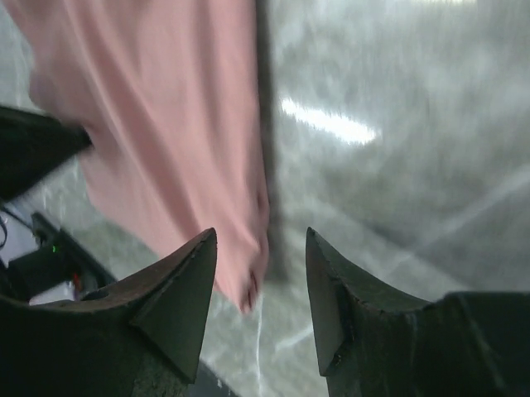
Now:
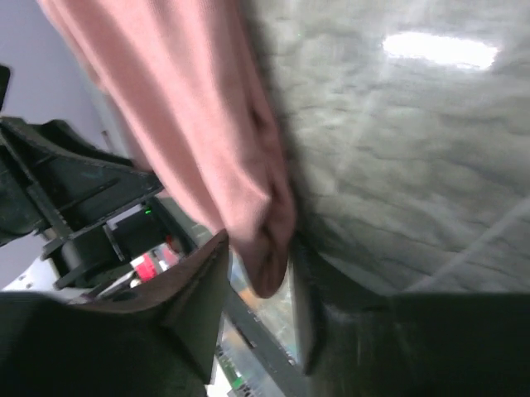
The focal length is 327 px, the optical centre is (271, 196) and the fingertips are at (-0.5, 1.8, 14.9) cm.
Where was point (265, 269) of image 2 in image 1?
[247, 300]
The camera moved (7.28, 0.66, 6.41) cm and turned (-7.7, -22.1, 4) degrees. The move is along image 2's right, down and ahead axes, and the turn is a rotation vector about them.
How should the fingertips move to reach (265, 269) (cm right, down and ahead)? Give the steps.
In image 1: (247, 300)
Lens distortion: small
With the camera's turn undone = (247, 300) rotated by (7.7, 22.1, -4) degrees = (381, 254)
Parallax in x = 381 - 265 = 116 px
Pixels from centre = 381 - 271 = 110 px
Depth = (focal length * move right - pixels from centre * move ahead) / parallax = (327 * 7.28 - 110 * 6.41) / 116 = (2380.56 - 705.1) / 116 = 1675.46 / 116 = 14.4 cm
Right of the camera = (x - centre x) * depth / focal length = (265 - 271) * 14.4 / 327 = -0.3 cm
Down from the camera = (y - centre y) * depth / focal length = (269 - 196) * 14.4 / 327 = 3.2 cm
From the fingertips = (right, down, depth) - fingertips = (-0.3, 3.2, 14.4) - (-0.5, 1.8, 14.9) = (0.2, 1.4, -0.5) cm
Between the fingers? yes
